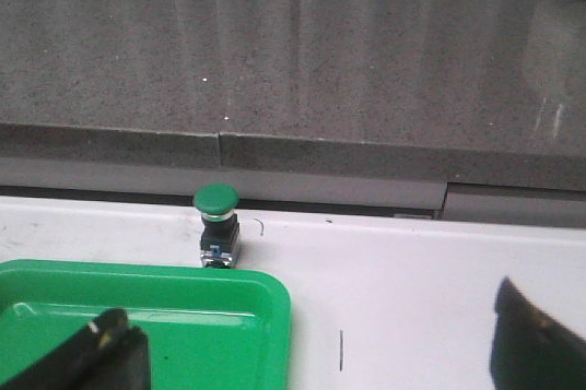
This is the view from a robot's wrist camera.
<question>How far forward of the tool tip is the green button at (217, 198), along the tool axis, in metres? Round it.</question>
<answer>Around 0.33 metres forward.</answer>
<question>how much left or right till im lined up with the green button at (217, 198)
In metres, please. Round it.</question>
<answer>0.08 metres to the left, roughly.</answer>
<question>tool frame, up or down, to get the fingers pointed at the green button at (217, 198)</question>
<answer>Move down.</answer>
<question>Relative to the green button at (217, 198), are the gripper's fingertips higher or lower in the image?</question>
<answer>The gripper's fingertips are lower in the image.</answer>
